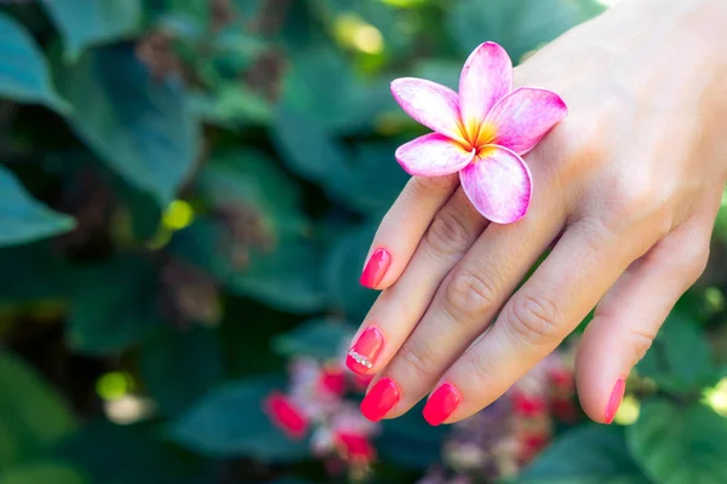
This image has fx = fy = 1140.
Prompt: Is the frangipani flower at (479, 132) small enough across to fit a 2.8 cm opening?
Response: Nope.

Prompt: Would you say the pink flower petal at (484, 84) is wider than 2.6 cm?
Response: Nope.

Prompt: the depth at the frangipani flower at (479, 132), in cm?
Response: 36 cm.

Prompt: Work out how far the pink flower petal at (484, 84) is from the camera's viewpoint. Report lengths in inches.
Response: 14 in.

